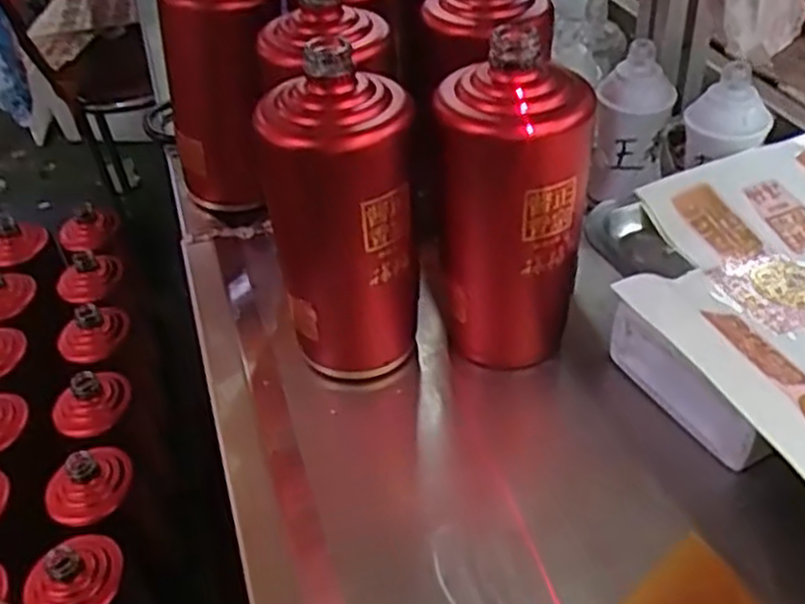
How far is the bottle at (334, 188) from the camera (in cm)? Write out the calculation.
Edges: (332, 37), (343, 380)
Physical size ≈ 19.9 cm
Apparent size = √((343 - 332)² + (380 - 37)²) = 343 px
Focal length ≈ 790 px
Distance from the camera = focal length · physical size / apparent size = 790 · 19.9 / 343 = 45.8 cm
